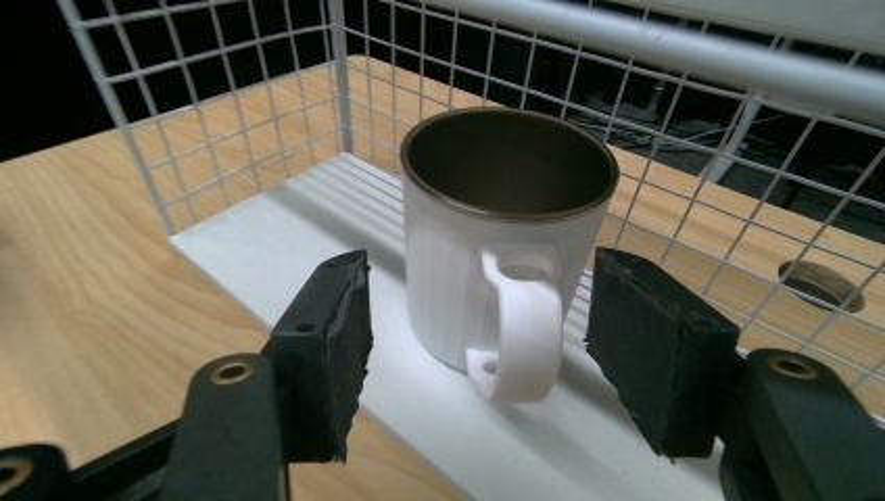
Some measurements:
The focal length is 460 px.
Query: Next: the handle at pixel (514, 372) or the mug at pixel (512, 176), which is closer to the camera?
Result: handle
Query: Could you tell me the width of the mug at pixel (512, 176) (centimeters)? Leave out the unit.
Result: 7.2
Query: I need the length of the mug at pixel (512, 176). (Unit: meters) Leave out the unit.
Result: 0.127
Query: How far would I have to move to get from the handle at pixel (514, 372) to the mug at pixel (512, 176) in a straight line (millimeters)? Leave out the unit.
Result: 118
